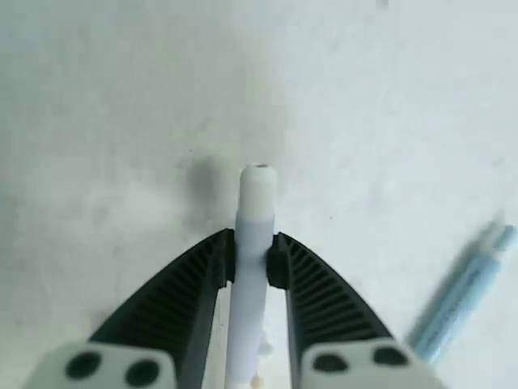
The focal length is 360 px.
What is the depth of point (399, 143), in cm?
14.2
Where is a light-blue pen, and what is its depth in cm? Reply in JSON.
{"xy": [461, 296], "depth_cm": 16.1}
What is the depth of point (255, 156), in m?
0.14
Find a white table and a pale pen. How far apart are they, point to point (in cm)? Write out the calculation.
White table: at (113, 113), depth ≈ 13.5 cm
Pale pen: at (249, 299), depth ≈ 13.2 cm
Offset in the image plane ≈ 8.4 cm
Depth offset = 13.5 - 13.2 = 0.3 cm
Total distance = √(offset in the image plane² + depth offset²) = √(8.4² + 0.3²) = 8.4 cm
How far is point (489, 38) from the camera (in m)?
0.14
